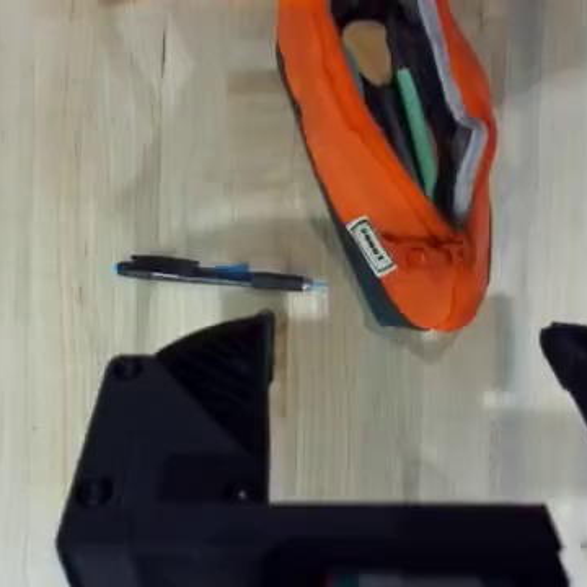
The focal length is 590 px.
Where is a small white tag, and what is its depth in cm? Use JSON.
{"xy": [362, 230], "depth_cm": 35.5}
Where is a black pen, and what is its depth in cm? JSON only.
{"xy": [152, 268], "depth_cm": 40.3}
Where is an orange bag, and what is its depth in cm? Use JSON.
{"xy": [416, 238], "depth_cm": 32.0}
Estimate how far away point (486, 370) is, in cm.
39.3
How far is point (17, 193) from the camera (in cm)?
41.8
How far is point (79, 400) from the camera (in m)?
0.42
